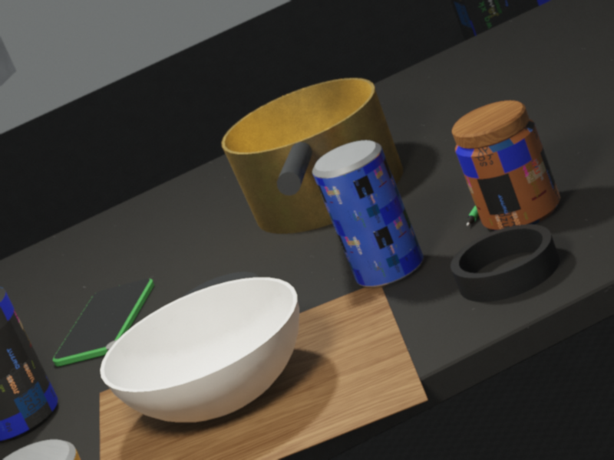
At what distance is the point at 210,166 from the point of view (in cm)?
209.7

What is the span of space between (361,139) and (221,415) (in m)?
0.416

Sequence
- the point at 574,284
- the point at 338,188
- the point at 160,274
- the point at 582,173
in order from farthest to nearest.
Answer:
1. the point at 160,274
2. the point at 582,173
3. the point at 338,188
4. the point at 574,284

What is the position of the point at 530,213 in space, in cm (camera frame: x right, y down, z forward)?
(20.2, -1.5, 159.3)

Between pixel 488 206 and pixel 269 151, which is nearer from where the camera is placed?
pixel 488 206

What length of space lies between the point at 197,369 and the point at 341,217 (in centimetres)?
18.6

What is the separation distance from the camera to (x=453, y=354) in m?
1.433

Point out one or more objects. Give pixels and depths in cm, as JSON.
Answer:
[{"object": "can", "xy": [368, 214], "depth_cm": 156.8}, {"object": "bowl", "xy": [204, 348], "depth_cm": 157.6}]

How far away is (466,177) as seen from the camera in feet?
5.279

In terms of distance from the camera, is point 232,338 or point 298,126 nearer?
point 232,338

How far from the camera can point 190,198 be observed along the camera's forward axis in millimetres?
2021

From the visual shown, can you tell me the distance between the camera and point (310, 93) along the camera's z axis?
1.907m

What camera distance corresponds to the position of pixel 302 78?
17.347 feet

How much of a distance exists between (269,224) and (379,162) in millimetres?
280

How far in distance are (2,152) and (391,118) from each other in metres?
3.932

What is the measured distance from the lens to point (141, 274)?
186.0cm

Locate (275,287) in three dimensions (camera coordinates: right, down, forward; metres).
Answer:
(-0.027, 0.051, 1.541)

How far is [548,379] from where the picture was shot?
310.1 centimetres
